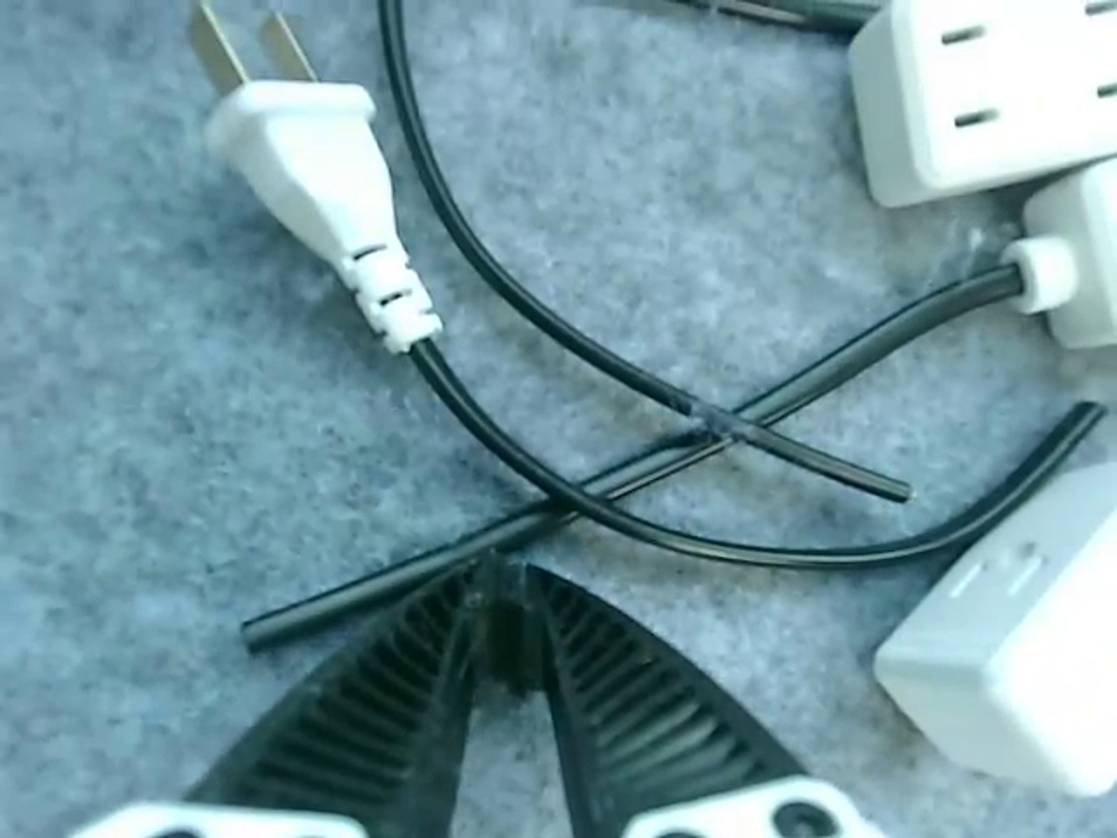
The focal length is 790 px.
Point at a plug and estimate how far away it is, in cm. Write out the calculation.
Location: (297, 131)
Endpoints: (270, 211), (369, 123)
Size in pixels = sqrt((369 - 270)^2 + (211 - 123)^2) = 132 px
Actual size ≈ 1.9 cm
Depth = focal length * actual size / size in pixels = 790 * 1.9 / 132 = 11.4 cm
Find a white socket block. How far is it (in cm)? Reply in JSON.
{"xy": [999, 667], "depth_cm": 9.5}
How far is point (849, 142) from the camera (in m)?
0.133
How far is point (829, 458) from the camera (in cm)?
12.1
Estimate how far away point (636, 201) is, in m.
0.128
